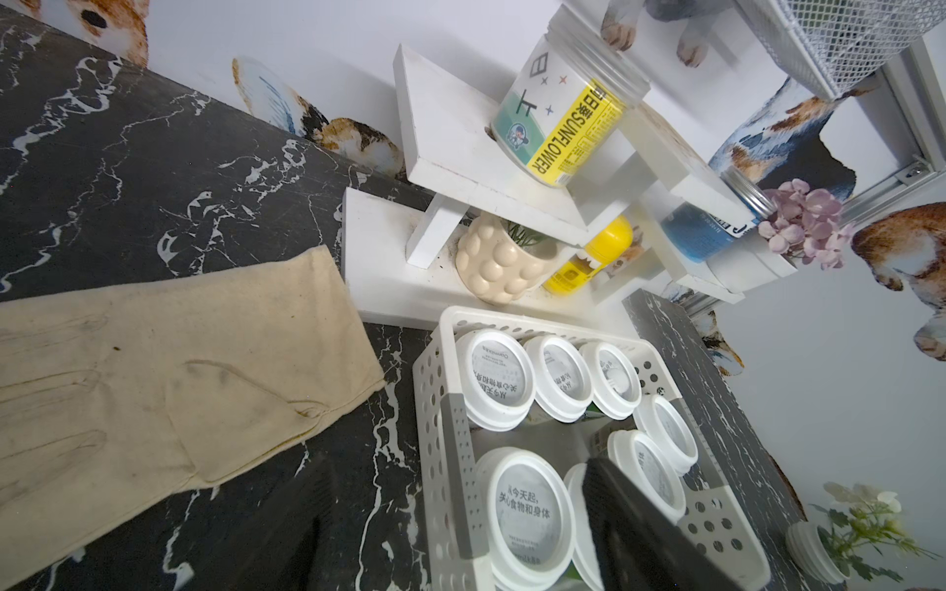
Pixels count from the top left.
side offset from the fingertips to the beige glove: 163 mm left.
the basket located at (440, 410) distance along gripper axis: 110 mm.
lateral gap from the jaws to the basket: 17 mm left.
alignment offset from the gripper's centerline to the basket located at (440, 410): 17 mm left, 89 mm down.
